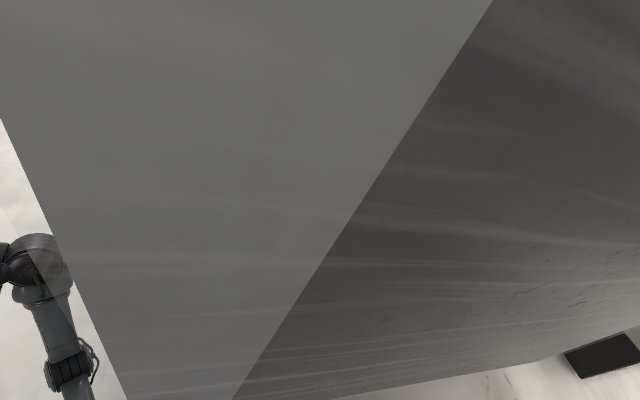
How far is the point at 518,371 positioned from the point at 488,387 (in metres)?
0.44

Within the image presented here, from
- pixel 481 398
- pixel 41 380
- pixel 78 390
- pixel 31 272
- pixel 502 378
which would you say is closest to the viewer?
pixel 31 272

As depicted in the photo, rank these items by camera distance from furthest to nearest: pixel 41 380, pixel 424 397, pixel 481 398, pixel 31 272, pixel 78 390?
pixel 481 398 > pixel 424 397 > pixel 41 380 > pixel 78 390 > pixel 31 272

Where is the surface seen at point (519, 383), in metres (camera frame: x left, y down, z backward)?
(-1.697, 1.561, -2.424)

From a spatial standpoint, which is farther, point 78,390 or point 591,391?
point 591,391

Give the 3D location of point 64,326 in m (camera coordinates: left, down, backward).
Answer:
(0.664, 0.329, -0.740)

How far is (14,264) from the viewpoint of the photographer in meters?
0.63

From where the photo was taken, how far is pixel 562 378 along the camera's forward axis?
8.600ft

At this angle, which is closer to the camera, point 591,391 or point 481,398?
point 481,398

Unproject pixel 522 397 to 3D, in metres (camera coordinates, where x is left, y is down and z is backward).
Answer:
(-1.664, 1.623, -2.342)

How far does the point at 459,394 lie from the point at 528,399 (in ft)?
2.29

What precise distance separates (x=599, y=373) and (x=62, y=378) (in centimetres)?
383.6

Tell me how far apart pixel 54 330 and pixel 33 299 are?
0.347 feet

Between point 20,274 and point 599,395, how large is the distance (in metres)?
4.16

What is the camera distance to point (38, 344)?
153.6 centimetres

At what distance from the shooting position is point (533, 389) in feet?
7.98

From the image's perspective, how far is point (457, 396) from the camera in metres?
2.15

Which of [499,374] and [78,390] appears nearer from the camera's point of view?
[78,390]

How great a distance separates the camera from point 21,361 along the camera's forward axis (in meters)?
1.47

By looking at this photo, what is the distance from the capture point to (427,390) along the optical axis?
210.6 cm

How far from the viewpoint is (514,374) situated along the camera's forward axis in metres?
2.47

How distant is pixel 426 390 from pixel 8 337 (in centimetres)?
260.0

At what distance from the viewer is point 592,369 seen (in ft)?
8.57
